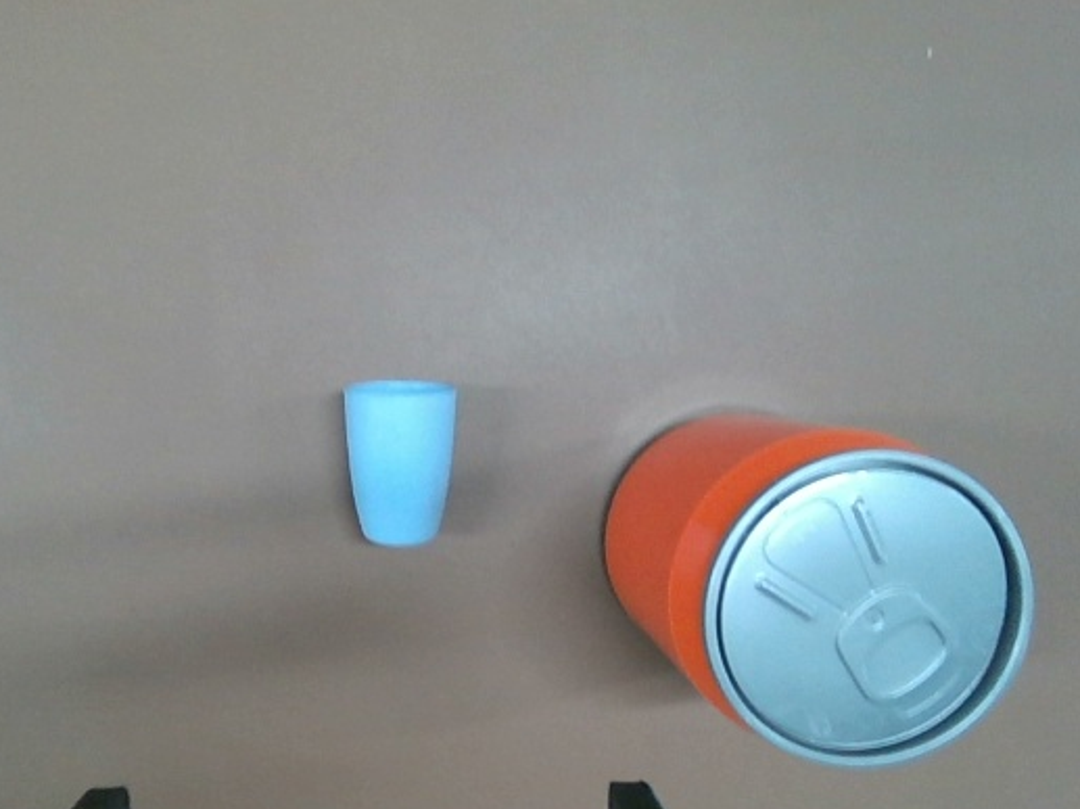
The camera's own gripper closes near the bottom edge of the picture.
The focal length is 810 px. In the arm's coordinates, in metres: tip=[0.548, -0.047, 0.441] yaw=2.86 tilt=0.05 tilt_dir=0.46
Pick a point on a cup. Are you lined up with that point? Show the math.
Cup: at (400, 419)
Going straight down, the gripper lands at: (425, 502)
Gap right in the picture ≈ -0.015 m
Gap up in the picture ≈ 0.057 m
Picture right, in the arm's axes = (cos(yaw), sin(yaw)) = (cos(2.86), sin(2.86)) = (-0.961, 0.278)
Picture up, in the arm's axes = (-sin(yaw), cos(yaw)) = (-0.278, -0.961)
Move = gap right × picture right + gap up × picture up = -0.015 × (-0.961, 0.278) + 0.057 × (-0.278, -0.961) = (-0.001, -0.059) m
Goal = tip + move = (0.548, -0.047) + (-0.001, -0.059) = (0.547, -0.106) m
Distance to move = √((-0.001)² + (-0.059)²) = 0.059 m
Lined up (within 0.02 m)? 0.059 ≥ 0.02, so no
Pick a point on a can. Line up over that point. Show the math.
Can: at (830, 580)
Going straight down, the gripper lands at: (425, 502)
Gap right in the picture ≈ 0.205 m
Gap up in the picture ≈ -0.019 m
Picture right, in the arm's axes = (cos(yaw), sin(yaw)) = (cos(2.86), sin(2.86)) = (-0.961, 0.278)
Picture up, in the arm's axes = (-sin(yaw), cos(yaw)) = (-0.278, -0.961)
Move = gap right × picture right + gap up × picture up = 0.205 × (-0.961, 0.278) + (-0.019) × (-0.278, -0.961) = (-0.192, 0.075) m
Goal = tip + move = (0.548, -0.047) + (-0.192, 0.075) = (0.356, 0.028) m
Distance to move = √((-0.192)² + 0.075²) = 0.206 m
Lined up before the move (within 0.02 m)? 0.206 ≥ 0.02, so no
